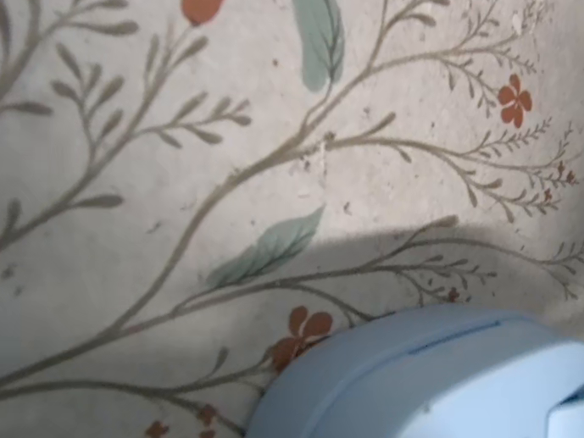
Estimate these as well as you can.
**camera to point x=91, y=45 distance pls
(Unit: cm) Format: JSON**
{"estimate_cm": 10.1}

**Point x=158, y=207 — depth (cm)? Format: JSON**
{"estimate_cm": 10.9}

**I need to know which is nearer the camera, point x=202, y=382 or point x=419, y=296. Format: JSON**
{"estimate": "point x=202, y=382"}

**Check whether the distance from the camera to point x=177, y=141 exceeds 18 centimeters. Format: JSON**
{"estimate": false}

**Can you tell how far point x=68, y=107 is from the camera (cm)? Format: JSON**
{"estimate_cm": 10.1}

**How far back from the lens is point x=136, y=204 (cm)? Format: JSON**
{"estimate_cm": 10.7}

